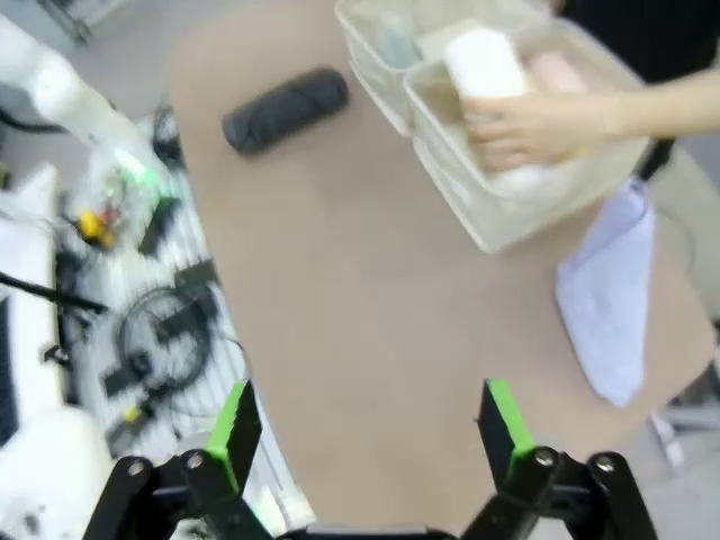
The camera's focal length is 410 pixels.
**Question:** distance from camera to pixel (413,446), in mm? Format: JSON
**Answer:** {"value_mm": 468}

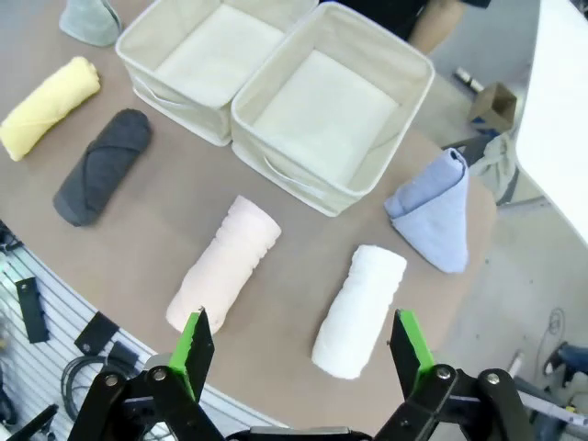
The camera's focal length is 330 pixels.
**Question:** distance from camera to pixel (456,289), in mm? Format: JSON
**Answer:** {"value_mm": 591}

